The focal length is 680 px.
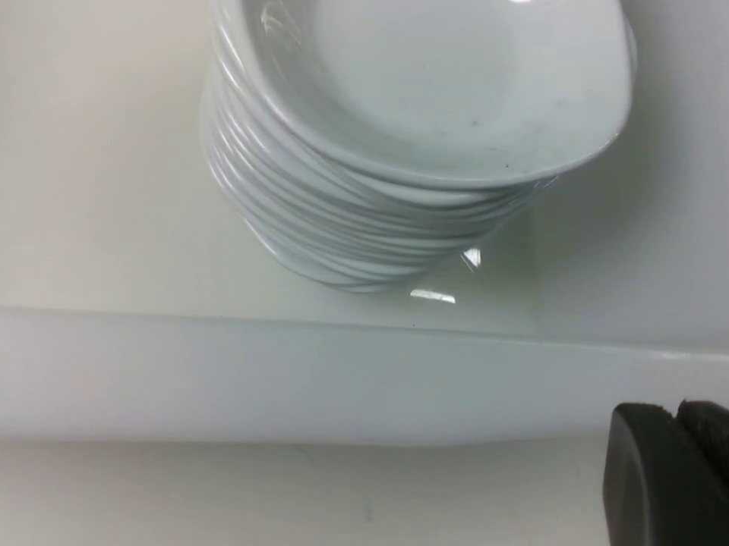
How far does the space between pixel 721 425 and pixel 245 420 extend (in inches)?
4.10

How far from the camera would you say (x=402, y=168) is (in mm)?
189

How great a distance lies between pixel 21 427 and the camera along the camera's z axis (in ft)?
0.51

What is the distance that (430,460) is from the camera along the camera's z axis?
302 millimetres

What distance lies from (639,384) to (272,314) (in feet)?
0.55

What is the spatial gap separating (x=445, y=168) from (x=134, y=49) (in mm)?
197

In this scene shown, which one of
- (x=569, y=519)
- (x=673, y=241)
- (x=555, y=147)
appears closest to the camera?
(x=555, y=147)

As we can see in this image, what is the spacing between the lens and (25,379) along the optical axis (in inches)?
6.24

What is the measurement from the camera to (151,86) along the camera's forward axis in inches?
12.70

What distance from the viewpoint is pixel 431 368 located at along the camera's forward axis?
0.18 meters

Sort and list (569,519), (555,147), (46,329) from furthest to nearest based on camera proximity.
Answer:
(569,519)
(555,147)
(46,329)

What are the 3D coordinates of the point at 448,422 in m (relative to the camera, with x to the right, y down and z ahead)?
(0.021, 0.038, 0.173)

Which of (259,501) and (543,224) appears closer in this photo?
(259,501)

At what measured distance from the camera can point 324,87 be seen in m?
0.21

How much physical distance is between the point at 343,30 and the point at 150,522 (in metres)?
0.20

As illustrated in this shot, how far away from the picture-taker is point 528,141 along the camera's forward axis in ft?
0.69

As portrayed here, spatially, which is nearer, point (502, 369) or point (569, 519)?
point (502, 369)

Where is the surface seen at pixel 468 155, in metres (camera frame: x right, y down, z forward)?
(0.032, -0.036, 0.209)

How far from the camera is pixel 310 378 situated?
0.17m

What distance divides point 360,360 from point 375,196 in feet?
0.17

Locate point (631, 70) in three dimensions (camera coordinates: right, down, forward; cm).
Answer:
(8.3, -6.3, 21.1)

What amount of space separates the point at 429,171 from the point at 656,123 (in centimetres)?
12.8

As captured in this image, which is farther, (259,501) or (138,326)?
(259,501)
